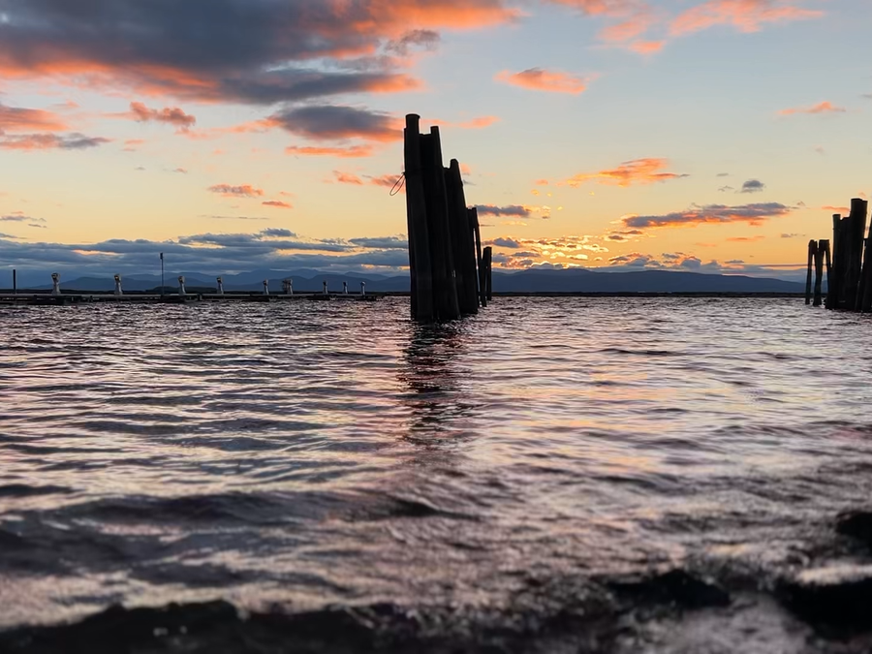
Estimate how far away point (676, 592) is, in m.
2.527
